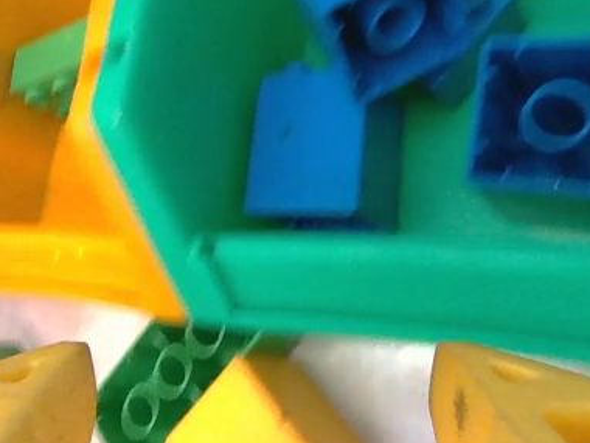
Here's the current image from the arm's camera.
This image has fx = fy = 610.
Dragging the blue brick at (564, 104) to the left in the image: toward the centre or away from the centre?
toward the centre

To spot the blue brick at (564, 104) near the end of an edge-to-edge sweep of the photo, should the sweep begin at the right or left edge?
left

